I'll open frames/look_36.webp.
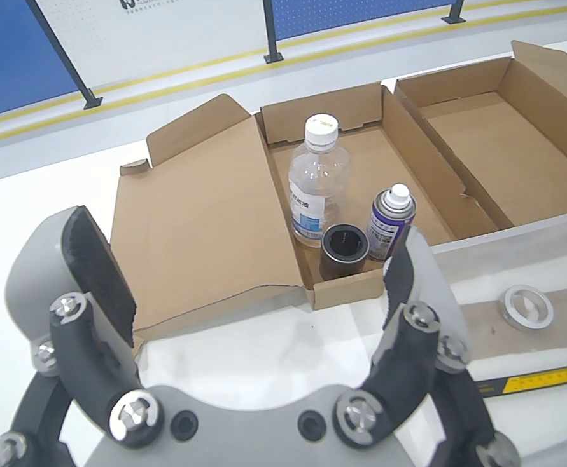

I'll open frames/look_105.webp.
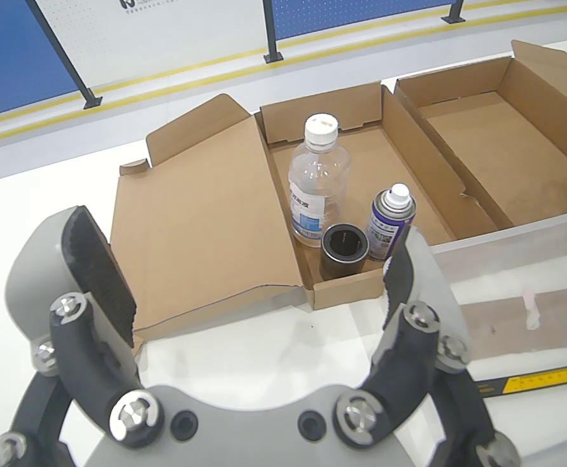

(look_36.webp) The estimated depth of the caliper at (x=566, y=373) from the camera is 317 millimetres.
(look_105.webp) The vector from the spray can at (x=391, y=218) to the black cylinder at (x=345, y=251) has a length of 62 millimetres.
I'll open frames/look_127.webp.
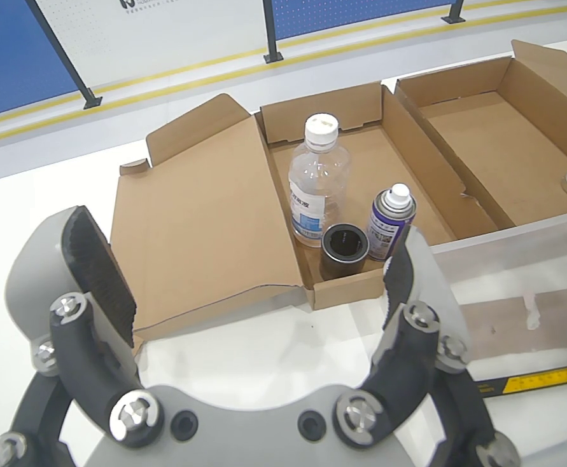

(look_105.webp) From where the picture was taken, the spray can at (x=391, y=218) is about 327 millimetres away.
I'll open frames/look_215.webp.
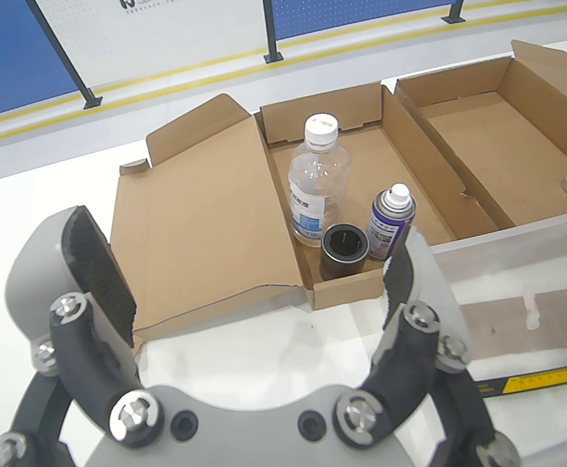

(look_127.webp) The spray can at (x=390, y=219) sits 329 millimetres from the camera.
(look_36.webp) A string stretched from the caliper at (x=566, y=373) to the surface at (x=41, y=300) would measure 441 millimetres.
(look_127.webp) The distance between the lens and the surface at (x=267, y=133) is 504 millimetres.
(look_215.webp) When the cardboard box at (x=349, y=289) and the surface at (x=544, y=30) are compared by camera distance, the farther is the surface at (x=544, y=30).
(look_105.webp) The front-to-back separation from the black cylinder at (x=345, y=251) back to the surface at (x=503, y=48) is 1670 millimetres.
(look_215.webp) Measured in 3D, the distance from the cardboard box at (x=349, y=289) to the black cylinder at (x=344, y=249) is 45 millimetres.
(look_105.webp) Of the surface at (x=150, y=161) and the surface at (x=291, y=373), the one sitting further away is the surface at (x=150, y=161).
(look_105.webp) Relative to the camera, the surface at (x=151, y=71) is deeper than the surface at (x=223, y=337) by 1786 millimetres.
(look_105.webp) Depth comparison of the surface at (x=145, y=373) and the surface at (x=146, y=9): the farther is the surface at (x=146, y=9).
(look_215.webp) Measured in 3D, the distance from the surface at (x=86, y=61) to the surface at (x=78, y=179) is 2112 millimetres.
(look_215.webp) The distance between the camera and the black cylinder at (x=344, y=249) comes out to 356 millimetres.
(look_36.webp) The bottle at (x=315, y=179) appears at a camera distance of 308 millimetres.
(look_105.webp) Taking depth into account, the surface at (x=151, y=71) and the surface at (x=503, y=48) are 2493 millimetres apart.
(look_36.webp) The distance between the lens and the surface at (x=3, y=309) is 397 millimetres.
